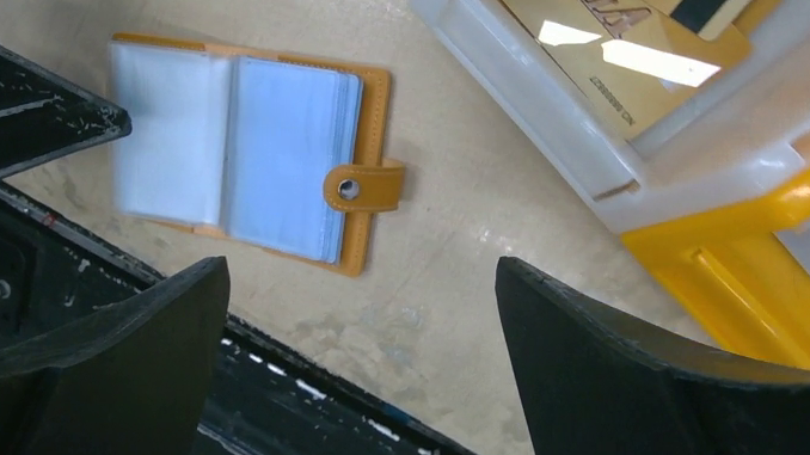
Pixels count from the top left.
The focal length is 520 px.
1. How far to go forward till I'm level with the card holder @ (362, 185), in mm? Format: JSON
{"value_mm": 71}
